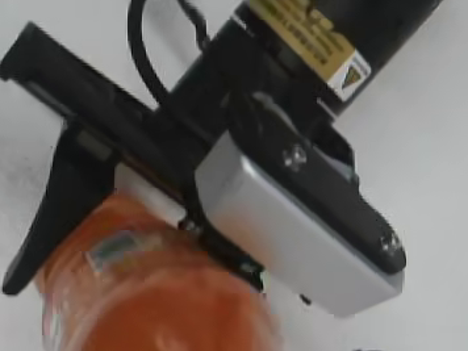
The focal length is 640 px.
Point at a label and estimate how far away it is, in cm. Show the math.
Position in the image: (278, 3)
Edges: (294, 52), (327, 19)
Size in the image = √((327 − 294)² + (52 − 19)²) = 47 px
Real size ≈ 1.5 cm
Distance = focal length × real size / size in the image = 640 × 1.5 / 47 = 20.4 cm
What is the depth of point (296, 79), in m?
0.225
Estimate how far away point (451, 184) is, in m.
0.399
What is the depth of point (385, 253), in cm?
19.4
